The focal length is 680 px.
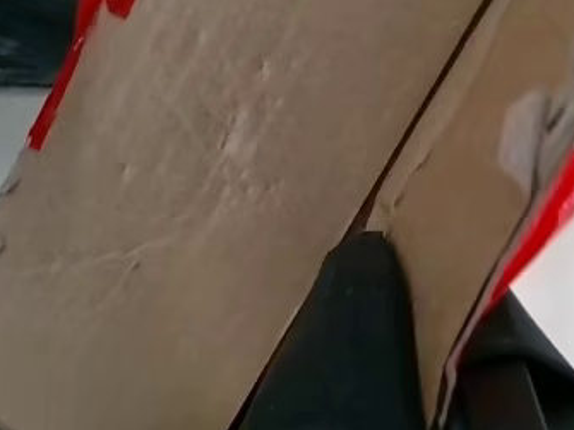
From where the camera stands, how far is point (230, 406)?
10.3cm

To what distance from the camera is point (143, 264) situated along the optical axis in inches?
4.29

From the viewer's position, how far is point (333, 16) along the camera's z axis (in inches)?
3.89

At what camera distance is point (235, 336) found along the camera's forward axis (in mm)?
104

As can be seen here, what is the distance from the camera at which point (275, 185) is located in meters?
0.10

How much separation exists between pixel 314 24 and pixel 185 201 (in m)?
0.03

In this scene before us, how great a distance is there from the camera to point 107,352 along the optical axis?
110 millimetres

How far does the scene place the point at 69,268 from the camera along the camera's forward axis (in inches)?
4.39

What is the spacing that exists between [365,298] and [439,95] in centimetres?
3.6

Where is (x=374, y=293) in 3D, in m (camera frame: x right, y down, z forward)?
(0.009, 0.008, 0.069)

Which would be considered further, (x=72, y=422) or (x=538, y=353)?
(x=72, y=422)

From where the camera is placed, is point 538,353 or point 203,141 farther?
point 203,141

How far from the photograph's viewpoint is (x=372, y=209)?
0.10 meters

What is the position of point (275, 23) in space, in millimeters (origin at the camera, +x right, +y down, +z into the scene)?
(-2, -29, 102)

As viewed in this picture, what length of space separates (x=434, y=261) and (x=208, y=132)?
48 mm

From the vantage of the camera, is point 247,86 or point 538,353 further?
point 247,86

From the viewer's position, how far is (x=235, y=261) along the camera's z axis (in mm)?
105

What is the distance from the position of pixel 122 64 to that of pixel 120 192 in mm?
20

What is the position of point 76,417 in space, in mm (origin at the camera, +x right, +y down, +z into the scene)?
(-33, 32, 111)

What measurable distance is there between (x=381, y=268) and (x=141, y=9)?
0.197ft

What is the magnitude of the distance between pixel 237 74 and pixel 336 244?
30 mm
